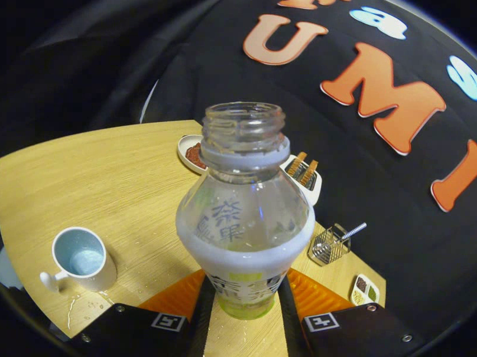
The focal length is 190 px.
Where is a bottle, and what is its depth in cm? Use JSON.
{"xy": [244, 206], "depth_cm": 7.3}
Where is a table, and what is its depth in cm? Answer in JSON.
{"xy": [113, 170], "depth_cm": 38.9}
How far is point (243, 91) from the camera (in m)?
0.65
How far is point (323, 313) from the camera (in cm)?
7.8
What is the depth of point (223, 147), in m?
0.07
